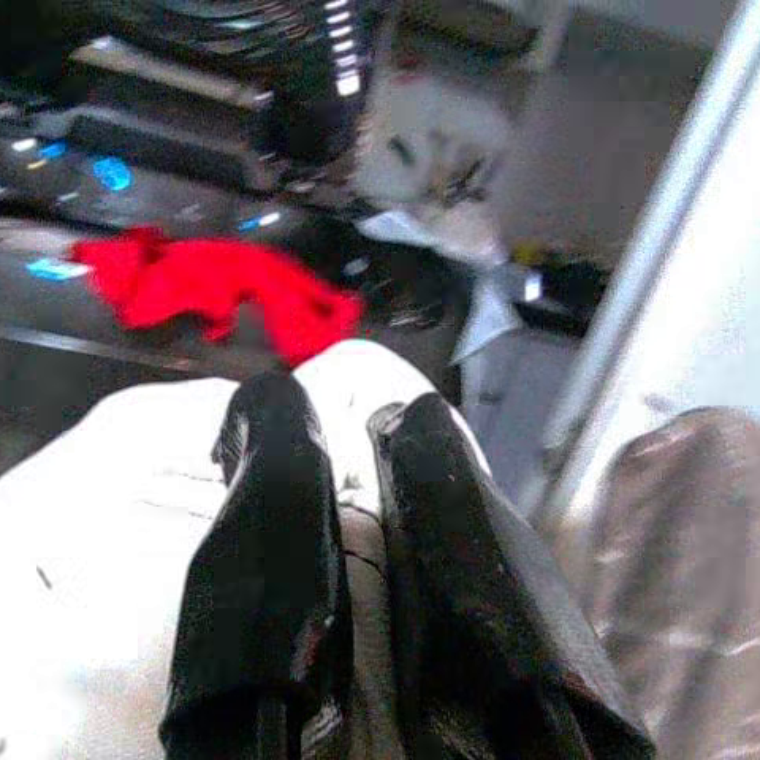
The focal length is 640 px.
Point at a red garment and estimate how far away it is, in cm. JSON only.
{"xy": [154, 277], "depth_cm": 40.3}
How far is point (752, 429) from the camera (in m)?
0.233
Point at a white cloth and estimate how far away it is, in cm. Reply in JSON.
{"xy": [13, 637], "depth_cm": 9.0}
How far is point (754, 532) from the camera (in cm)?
21.7
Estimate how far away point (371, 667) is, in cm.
6.8
